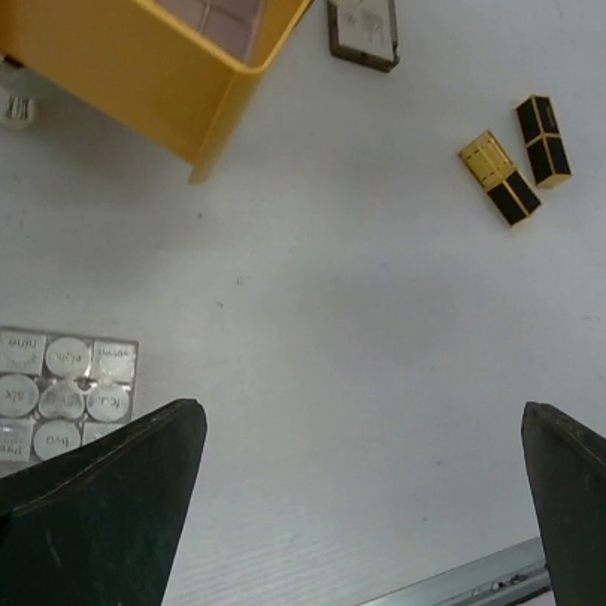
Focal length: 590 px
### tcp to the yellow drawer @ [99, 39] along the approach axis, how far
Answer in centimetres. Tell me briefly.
11.8 centimetres from the fingertips.

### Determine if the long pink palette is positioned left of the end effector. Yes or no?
yes

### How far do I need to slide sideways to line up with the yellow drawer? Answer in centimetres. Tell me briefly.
That's 8.9 centimetres left.

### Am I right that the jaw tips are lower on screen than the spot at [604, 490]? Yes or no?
No.

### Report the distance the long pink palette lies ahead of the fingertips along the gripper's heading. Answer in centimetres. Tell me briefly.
About 19.9 centimetres along the axis.

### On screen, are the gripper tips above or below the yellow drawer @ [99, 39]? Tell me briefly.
In the picture, the gripper tips are below the yellow drawer @ [99, 39].

